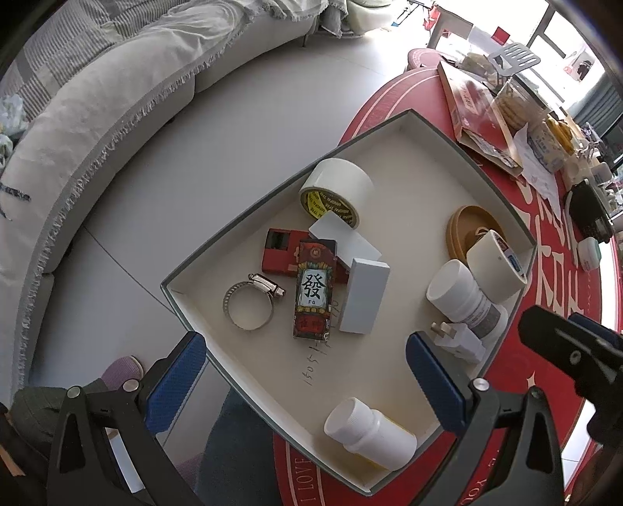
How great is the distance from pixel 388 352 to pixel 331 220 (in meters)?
0.106

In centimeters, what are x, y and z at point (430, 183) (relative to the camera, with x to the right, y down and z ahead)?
(12.7, -8.4, 21.0)

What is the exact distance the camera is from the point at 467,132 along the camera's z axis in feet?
0.731

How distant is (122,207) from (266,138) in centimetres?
58.1

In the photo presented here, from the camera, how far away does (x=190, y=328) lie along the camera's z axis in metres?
0.134

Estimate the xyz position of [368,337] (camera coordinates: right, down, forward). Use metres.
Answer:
(0.046, 0.052, 0.166)

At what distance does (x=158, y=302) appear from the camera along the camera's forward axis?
586mm

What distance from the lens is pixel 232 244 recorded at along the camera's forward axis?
16.9cm

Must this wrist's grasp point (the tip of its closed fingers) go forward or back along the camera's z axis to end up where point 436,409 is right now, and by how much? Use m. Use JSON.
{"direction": "back", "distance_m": 0.060}

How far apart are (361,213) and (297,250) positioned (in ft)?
0.167

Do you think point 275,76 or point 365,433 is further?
point 275,76

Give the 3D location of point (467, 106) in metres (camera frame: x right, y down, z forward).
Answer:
(0.251, -0.248, 0.245)

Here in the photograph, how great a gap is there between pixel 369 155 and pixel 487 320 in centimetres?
18.3

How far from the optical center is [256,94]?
0.841 metres

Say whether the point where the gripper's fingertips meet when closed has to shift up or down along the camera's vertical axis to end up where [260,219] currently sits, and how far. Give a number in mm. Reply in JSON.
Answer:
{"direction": "up", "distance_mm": 69}

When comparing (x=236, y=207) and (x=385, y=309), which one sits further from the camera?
(x=236, y=207)

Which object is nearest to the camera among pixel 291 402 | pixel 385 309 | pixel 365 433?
pixel 365 433

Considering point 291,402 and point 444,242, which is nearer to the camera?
point 291,402

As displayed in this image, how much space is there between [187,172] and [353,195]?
29.95 inches

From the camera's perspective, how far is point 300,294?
15.3 centimetres

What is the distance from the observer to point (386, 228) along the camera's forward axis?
0.627 ft

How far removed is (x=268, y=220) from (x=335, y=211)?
5.2 cm

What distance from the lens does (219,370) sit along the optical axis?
12.7 centimetres

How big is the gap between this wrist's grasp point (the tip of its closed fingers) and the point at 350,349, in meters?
0.052

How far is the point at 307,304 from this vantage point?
151 millimetres

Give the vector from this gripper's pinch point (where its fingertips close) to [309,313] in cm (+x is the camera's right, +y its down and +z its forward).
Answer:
(0.3, -0.4, 2.0)

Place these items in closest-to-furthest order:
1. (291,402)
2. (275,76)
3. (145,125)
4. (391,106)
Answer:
1. (291,402)
2. (391,106)
3. (145,125)
4. (275,76)
